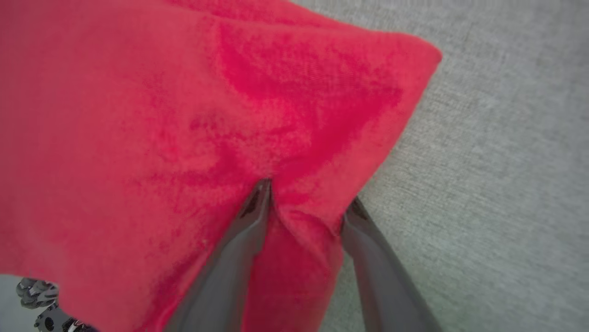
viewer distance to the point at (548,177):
3.1 inches
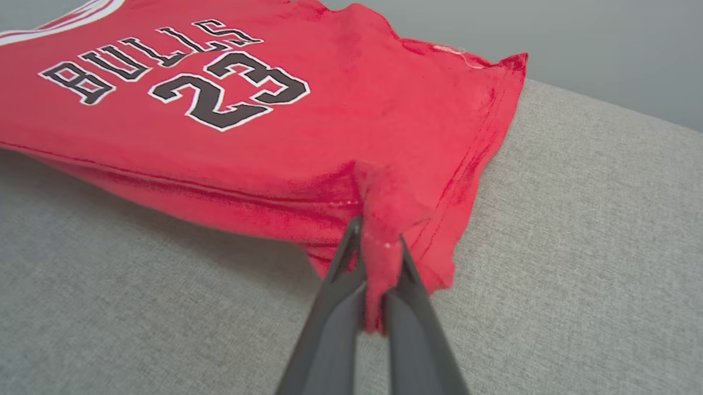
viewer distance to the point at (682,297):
6.8 inches
